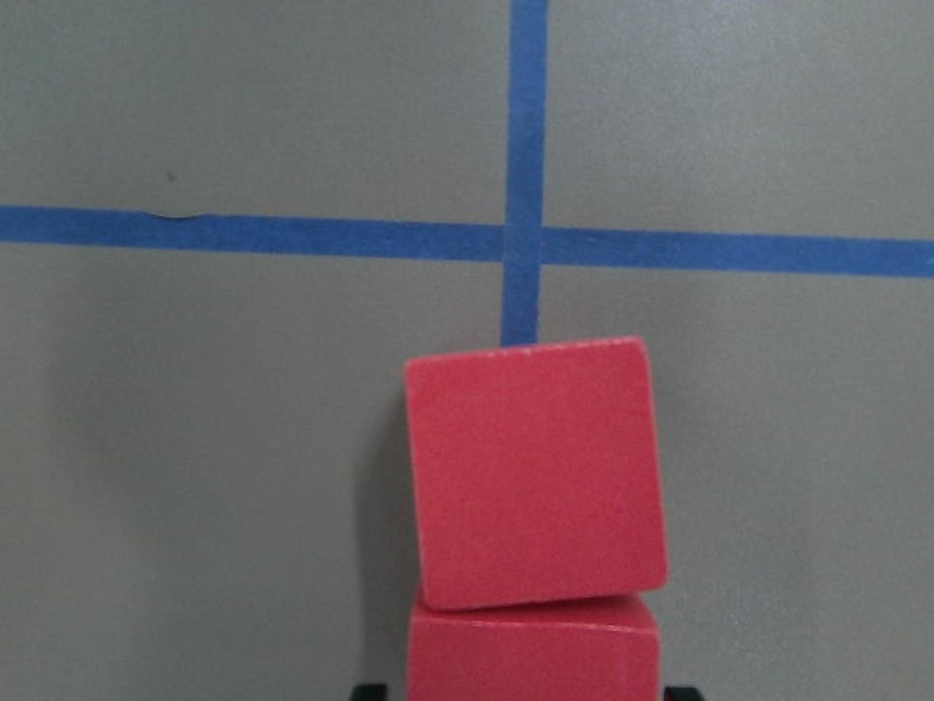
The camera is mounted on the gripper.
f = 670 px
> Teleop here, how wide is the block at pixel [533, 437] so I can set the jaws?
about 49 mm
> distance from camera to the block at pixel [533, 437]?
about 135 mm
